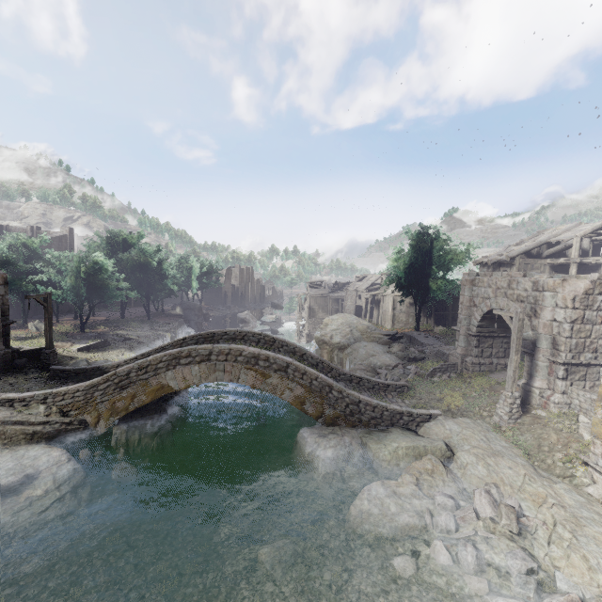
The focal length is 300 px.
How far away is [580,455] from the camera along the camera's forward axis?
980 cm

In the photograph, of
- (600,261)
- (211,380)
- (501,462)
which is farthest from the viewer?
(600,261)

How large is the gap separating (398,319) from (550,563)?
37.2 m

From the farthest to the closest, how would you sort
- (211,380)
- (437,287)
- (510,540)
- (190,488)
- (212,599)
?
1. (437,287)
2. (211,380)
3. (190,488)
4. (510,540)
5. (212,599)

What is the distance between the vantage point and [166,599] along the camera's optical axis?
7.60 m

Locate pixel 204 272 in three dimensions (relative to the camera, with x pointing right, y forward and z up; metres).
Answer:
(-20.70, 64.62, 6.16)

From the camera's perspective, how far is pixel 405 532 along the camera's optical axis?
9.09 m

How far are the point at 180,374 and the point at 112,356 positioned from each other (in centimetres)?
1546

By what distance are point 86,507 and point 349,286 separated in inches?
2126

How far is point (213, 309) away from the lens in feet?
240

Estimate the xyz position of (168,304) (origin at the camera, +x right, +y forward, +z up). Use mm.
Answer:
(-33972, 77375, -846)

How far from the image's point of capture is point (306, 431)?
13758 millimetres

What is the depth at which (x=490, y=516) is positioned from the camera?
8.84m

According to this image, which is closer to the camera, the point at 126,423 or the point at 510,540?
the point at 510,540

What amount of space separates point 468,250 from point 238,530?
32948 millimetres

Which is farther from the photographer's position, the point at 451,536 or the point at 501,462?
the point at 501,462

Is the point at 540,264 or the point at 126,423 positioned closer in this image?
the point at 126,423

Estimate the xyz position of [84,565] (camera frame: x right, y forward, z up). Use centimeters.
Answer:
(-603, 837, -736)

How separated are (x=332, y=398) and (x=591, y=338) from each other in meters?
11.4

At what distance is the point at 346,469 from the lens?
11.9m

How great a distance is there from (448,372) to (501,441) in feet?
24.3

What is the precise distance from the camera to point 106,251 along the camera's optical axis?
42031 mm

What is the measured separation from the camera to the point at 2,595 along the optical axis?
7.36 metres
